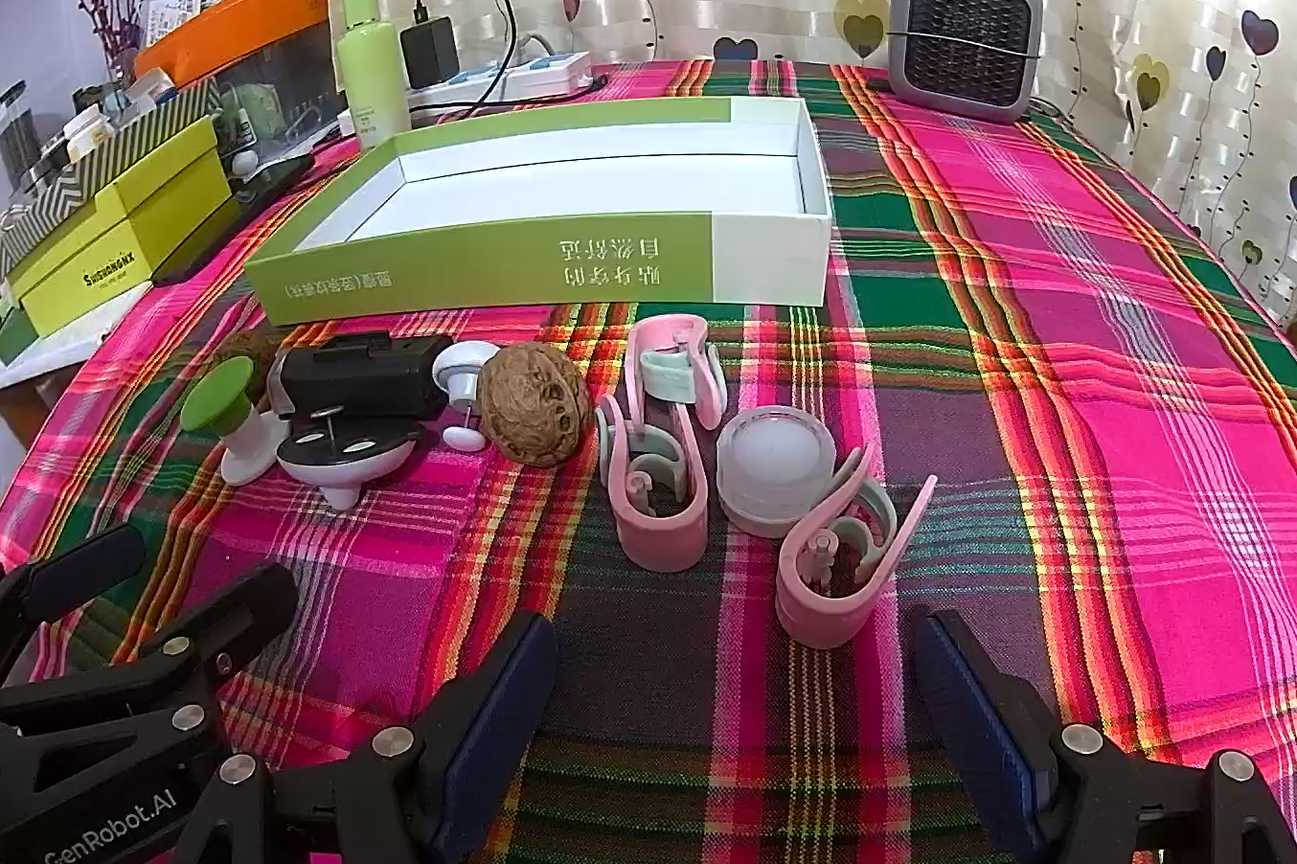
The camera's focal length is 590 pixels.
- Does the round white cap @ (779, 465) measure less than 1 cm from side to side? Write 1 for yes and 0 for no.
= 0
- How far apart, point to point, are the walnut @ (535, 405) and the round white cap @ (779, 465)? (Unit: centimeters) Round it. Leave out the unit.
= 6
